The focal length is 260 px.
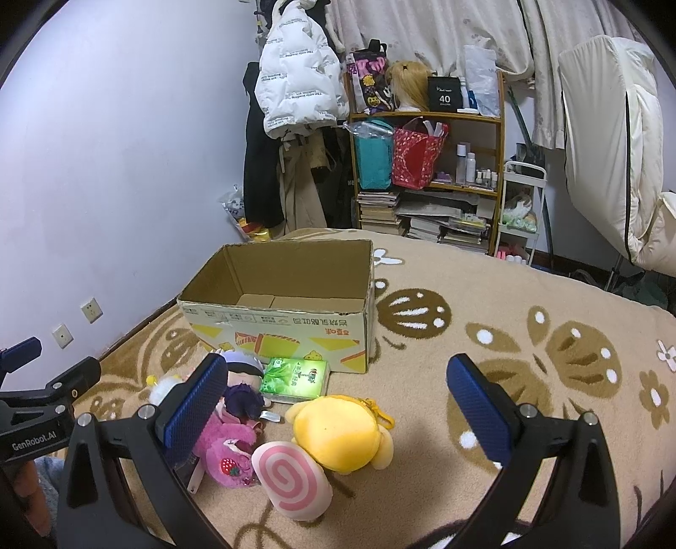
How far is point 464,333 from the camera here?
34.2 cm

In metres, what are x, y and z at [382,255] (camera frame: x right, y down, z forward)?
(0.093, -0.054, 0.548)

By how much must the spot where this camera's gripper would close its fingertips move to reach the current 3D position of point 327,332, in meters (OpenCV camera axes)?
(-0.013, 0.019, 0.144)

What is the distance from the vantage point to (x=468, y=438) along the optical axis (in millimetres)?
219

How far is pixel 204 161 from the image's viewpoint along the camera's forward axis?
1.072 m

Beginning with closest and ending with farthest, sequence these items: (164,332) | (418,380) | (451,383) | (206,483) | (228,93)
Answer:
(451,383)
(206,483)
(418,380)
(164,332)
(228,93)

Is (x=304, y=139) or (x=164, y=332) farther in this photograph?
(x=304, y=139)

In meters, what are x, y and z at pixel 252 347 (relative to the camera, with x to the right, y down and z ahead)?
(-0.113, 0.088, 0.321)

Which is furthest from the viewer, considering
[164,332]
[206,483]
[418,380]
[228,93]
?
[228,93]

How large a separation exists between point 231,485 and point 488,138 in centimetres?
145.3

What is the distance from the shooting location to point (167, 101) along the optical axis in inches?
31.23

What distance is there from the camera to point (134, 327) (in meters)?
0.957

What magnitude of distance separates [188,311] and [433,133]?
1030 mm

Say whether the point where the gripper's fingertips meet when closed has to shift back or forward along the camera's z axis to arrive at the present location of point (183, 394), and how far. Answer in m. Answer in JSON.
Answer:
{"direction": "back", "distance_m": 0.059}

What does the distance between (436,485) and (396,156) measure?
1096 millimetres

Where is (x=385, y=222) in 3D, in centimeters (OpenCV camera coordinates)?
(22.8, -28.1, 123.3)

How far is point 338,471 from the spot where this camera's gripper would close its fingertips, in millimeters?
161

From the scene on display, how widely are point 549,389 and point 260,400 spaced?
367mm

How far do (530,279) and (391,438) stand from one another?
42.7cm

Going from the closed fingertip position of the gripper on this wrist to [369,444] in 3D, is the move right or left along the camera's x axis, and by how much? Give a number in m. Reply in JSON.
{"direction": "right", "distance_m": 0.028}

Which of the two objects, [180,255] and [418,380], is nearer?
[418,380]

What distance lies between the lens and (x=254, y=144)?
1.038m

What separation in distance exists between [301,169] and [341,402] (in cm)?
113.8

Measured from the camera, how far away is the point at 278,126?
0.816 m

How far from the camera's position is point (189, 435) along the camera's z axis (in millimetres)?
64

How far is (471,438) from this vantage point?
0.217m

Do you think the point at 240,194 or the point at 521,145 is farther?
the point at 240,194
